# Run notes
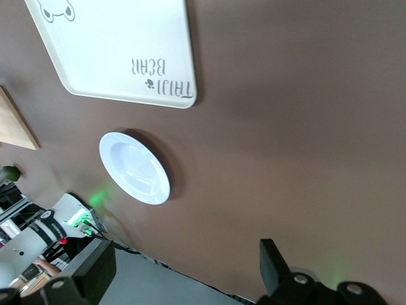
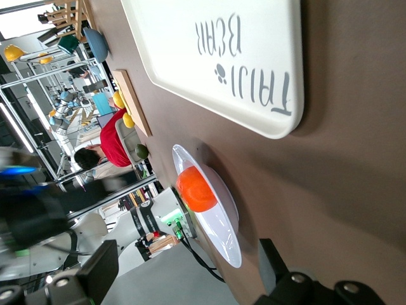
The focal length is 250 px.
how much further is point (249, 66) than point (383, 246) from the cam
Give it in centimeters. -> 4.0
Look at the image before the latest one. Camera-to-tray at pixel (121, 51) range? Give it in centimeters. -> 45.8
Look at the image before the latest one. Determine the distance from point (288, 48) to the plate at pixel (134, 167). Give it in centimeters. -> 47.7
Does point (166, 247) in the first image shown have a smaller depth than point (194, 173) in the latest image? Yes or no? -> No
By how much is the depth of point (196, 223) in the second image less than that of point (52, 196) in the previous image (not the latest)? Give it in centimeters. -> 35.6
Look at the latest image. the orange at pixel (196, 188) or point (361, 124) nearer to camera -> point (361, 124)
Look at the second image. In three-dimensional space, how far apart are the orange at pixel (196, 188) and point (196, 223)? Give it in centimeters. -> 51.0
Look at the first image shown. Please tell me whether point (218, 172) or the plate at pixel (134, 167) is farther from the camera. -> plate at pixel (134, 167)
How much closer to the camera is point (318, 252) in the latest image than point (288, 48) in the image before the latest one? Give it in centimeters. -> 10.5
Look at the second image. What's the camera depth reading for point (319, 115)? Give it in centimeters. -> 15.0
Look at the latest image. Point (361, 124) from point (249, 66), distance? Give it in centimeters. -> 9.2
